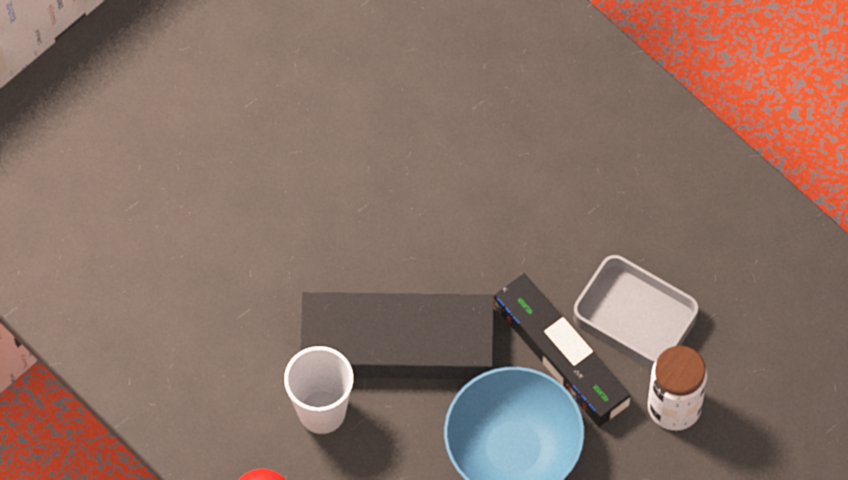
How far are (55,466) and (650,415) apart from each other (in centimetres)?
115.2

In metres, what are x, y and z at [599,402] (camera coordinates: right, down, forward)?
(0.203, 0.188, 4.238)

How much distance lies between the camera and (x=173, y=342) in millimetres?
4313

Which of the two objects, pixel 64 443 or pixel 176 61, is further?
pixel 64 443

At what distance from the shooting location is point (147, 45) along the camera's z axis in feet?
14.652

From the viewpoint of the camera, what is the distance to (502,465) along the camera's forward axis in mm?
4244

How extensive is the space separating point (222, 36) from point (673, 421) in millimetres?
743

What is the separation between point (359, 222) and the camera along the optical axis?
14.340 ft

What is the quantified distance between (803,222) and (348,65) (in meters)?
0.583

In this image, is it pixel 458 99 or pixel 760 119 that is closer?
pixel 458 99

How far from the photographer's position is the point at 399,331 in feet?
14.005

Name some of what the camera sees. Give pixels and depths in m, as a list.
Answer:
- box [402,333]: 4.268 m

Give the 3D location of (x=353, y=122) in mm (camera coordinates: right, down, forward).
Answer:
(-85, -142, 4423)

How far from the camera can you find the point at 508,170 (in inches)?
173.07

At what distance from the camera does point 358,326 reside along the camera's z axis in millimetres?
4272

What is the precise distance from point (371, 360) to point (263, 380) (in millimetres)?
135

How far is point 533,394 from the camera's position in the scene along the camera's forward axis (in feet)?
13.973
